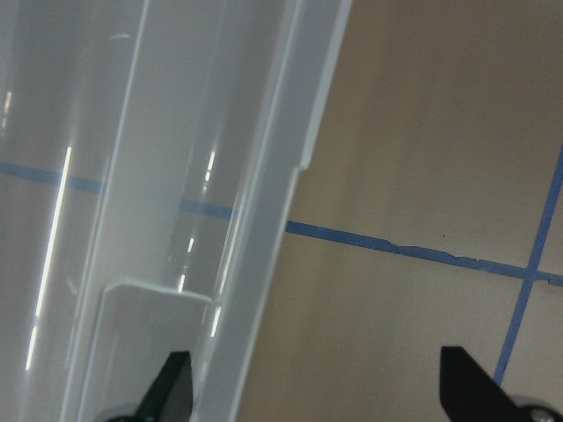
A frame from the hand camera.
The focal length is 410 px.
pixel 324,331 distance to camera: 353 mm.
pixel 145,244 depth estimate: 329 mm.
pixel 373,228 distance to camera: 343 mm.
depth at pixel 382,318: 356 mm.
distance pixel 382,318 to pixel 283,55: 234 mm.
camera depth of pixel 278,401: 360 mm.
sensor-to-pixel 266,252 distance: 338 mm.
